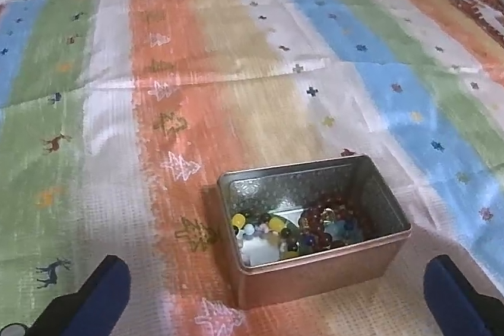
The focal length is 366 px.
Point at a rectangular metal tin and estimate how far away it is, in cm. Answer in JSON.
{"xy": [317, 266], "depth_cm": 25.9}
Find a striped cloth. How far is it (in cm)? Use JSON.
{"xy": [174, 99], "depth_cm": 44.6}
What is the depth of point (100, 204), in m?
0.322
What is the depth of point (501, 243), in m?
0.351
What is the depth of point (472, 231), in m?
0.364
